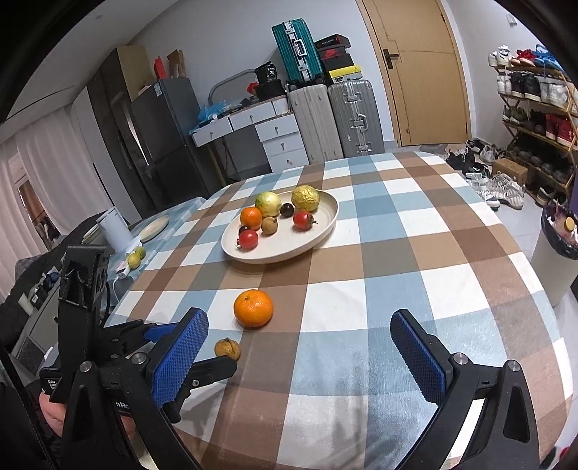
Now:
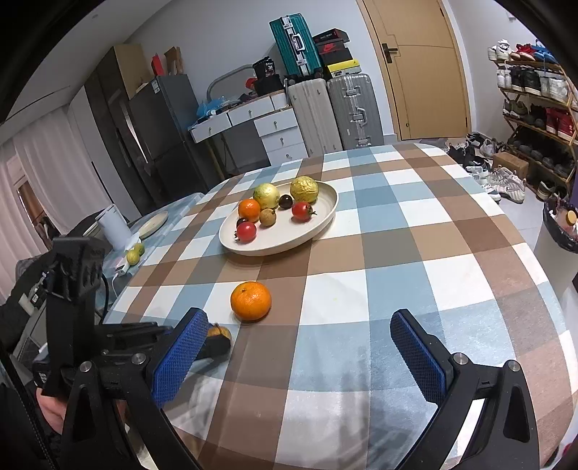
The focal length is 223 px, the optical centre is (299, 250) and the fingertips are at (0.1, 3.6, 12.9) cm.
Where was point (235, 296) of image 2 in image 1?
[238, 304]
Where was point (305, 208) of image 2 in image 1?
[306, 217]
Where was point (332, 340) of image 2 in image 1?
[332, 347]
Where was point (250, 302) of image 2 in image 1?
[252, 310]
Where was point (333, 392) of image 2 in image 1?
[332, 396]
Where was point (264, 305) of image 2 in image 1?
[267, 312]
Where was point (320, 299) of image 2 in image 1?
[320, 307]
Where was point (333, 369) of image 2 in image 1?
[333, 374]
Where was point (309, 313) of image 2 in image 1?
[309, 321]
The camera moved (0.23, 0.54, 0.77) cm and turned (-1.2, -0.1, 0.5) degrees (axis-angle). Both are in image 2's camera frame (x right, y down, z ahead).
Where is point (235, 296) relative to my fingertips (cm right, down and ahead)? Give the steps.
In image 1: (238, 304)
Lens distortion: small
Corrected for the turn = (238, 304) rotated by (1.2, 0.1, -0.5) degrees = (239, 300)
Parallax in x = 239 - 235 = 4 px, too small to triangulate
Depth by eye ≈ 21.4 cm
Right of the camera ≈ -6.4 cm
Down from the camera ≈ 4.7 cm
From the fingertips = (right, down, depth) - fingertips = (-6.4, 4.7, 21.4) - (0.1, 3.6, 12.9) = (-6.5, 1.1, 8.5) cm
Between the fingers? no
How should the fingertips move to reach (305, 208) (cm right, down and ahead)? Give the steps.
In image 1: (306, 217)
Lens distortion: small
Corrected for the turn = (306, 217) rotated by (1.2, 0.1, -0.5) degrees = (306, 212)
Parallax in y = 212 - 208 = 4 px, too small to triangulate
Depth by eye ≈ 32.4 cm
Right of the camera ≈ 1.0 cm
Down from the camera ≈ -6.2 cm
From the fingertips = (right, down, depth) - fingertips = (1.0, -6.2, 32.4) - (0.1, 3.6, 12.9) = (0.9, -9.8, 19.5) cm
Between the fingers? no
